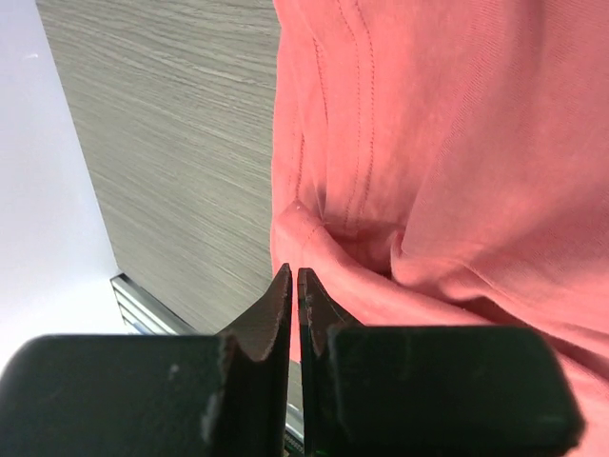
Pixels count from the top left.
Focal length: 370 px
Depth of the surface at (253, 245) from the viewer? About 0.256 m.
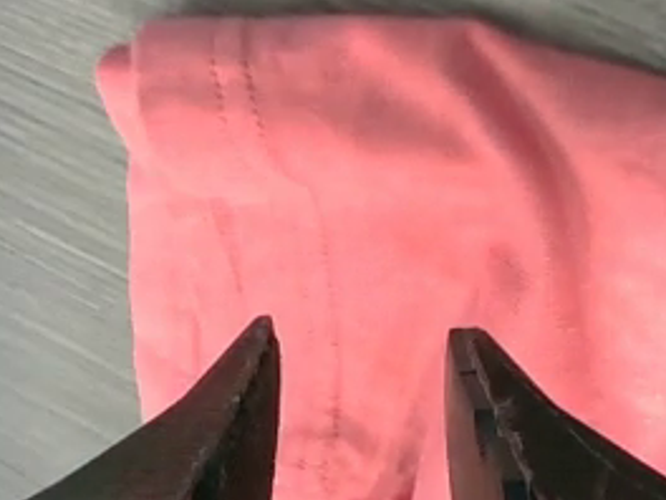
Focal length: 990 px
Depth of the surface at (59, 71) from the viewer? About 0.226 m.
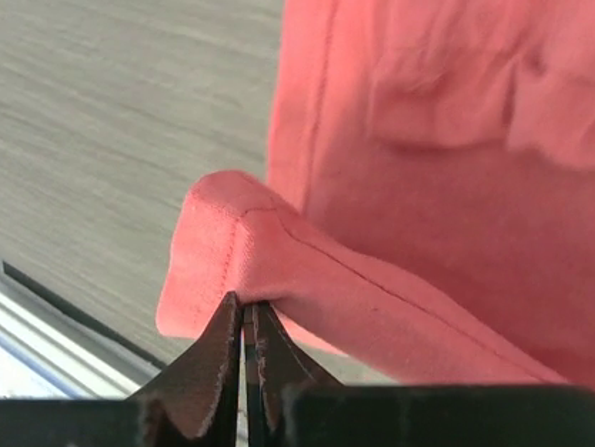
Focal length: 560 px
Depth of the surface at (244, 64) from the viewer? About 0.217 m.
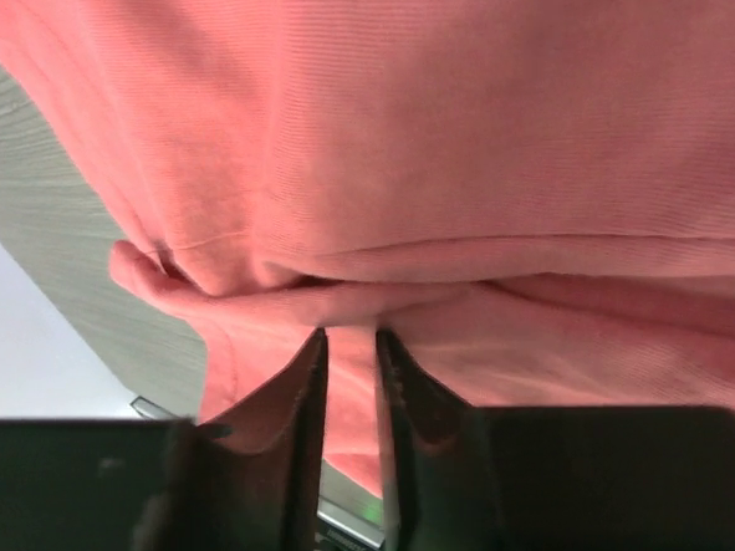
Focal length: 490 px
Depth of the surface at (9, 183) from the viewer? About 0.278 m.
